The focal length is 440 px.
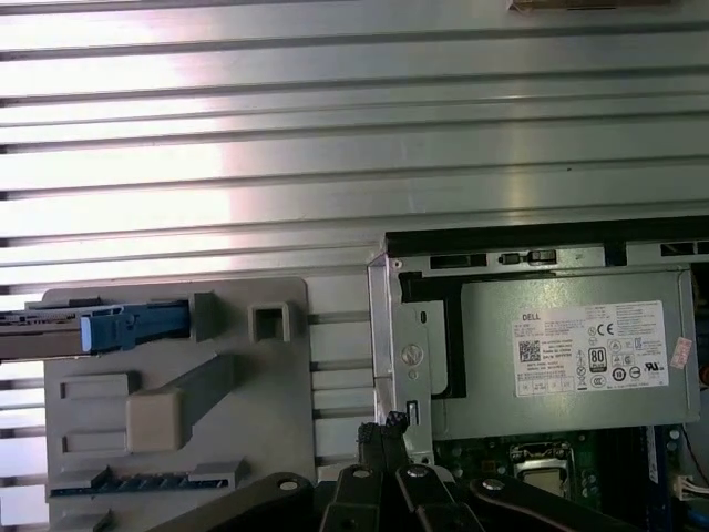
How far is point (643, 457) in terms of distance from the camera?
341mm

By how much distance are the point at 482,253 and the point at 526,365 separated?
60 millimetres

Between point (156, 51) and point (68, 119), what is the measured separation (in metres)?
0.095

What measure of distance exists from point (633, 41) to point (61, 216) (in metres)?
0.519

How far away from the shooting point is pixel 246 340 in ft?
1.186

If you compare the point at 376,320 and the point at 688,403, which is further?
the point at 376,320

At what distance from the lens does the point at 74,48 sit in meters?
0.372

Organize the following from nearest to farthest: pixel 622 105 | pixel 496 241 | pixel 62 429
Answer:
pixel 496 241 → pixel 62 429 → pixel 622 105

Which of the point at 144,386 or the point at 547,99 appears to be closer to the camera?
the point at 144,386

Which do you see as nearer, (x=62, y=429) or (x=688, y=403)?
(x=688, y=403)

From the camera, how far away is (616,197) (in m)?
0.378

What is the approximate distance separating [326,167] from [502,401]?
0.790 feet

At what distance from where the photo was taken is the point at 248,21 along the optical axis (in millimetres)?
374

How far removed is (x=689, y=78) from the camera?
0.382m

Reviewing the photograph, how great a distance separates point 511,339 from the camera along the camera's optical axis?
213mm

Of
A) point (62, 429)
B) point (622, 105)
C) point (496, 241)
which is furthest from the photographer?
point (622, 105)

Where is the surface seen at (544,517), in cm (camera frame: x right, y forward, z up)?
(4.1, 9.3, -5.3)

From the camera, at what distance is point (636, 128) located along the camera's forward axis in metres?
0.380

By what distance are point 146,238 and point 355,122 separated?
0.203 m

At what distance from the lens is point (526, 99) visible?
37.9cm

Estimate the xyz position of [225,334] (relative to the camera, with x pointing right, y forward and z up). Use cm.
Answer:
(-10.7, 36.1, -5.2)

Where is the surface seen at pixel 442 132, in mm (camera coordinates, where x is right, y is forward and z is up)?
(76, 376, 119)

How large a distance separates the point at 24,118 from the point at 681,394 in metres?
0.507
